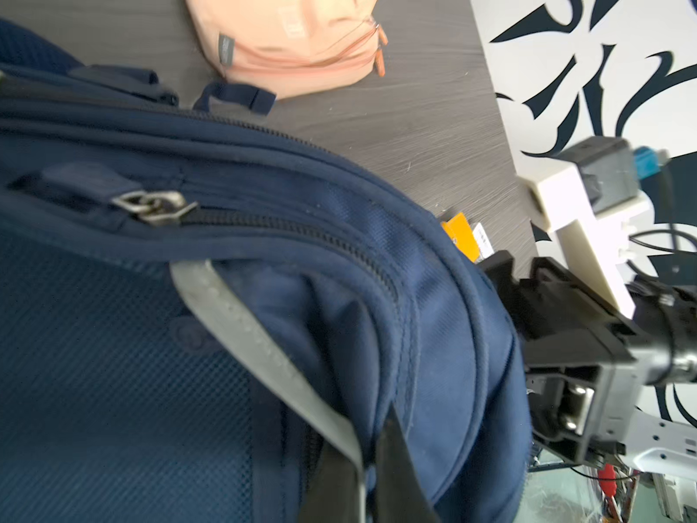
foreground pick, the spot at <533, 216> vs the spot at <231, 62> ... the spot at <533, 216>
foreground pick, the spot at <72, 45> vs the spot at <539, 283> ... the spot at <539, 283>
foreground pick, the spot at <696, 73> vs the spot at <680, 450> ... the spot at <680, 450>
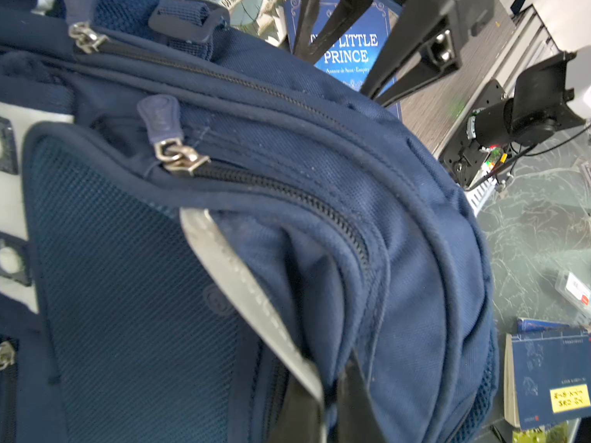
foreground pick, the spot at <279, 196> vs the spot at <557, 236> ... the spot at <279, 196>
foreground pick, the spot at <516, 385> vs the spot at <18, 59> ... the spot at <18, 59>
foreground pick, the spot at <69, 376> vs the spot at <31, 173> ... the spot at <31, 173>
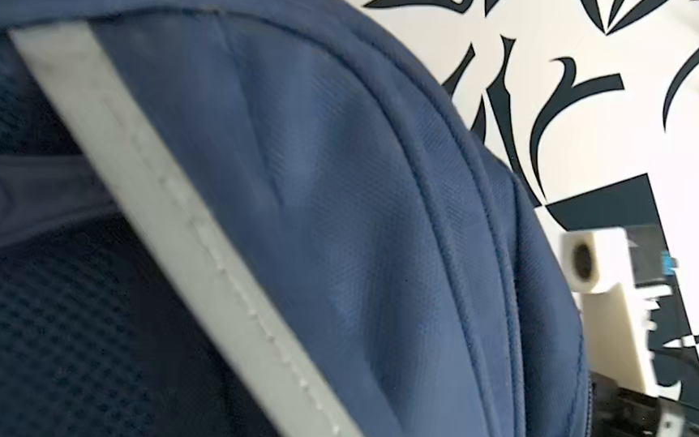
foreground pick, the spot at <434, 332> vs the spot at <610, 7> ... the spot at <434, 332>
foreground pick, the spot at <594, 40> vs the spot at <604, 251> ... the spot at <604, 251>
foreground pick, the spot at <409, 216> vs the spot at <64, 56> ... the spot at <64, 56>
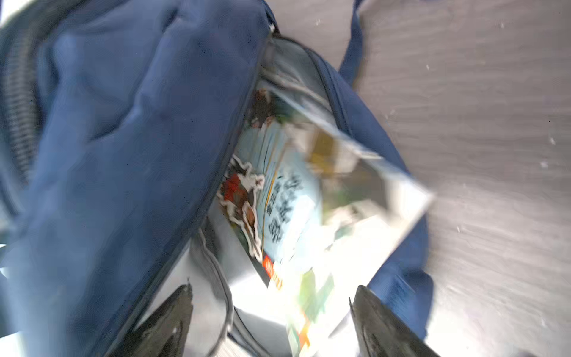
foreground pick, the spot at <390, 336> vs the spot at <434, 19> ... the spot at <390, 336>
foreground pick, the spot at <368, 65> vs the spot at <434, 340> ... the spot at <434, 340>
